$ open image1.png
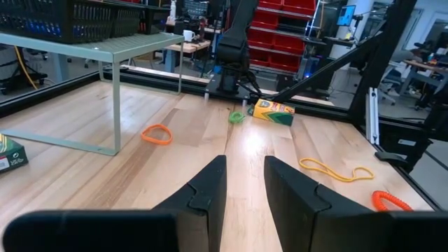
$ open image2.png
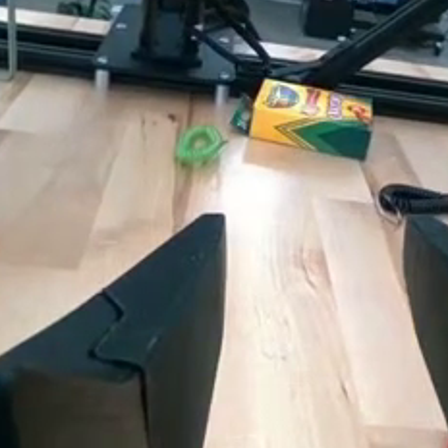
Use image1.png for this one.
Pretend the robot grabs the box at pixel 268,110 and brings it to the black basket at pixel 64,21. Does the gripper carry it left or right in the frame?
left

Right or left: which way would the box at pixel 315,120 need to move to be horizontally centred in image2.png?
left

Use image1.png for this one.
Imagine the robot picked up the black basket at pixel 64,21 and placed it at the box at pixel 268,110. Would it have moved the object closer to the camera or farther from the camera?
farther

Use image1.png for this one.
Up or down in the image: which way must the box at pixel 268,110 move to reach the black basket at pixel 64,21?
up

